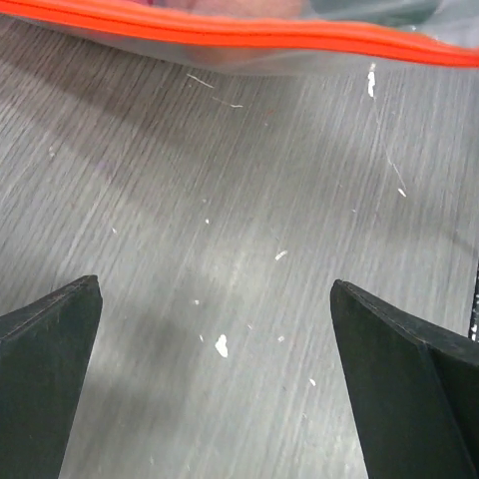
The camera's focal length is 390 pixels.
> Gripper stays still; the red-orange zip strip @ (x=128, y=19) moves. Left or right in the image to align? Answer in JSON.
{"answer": "right"}
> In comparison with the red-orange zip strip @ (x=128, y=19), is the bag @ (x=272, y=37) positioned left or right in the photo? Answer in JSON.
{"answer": "right"}
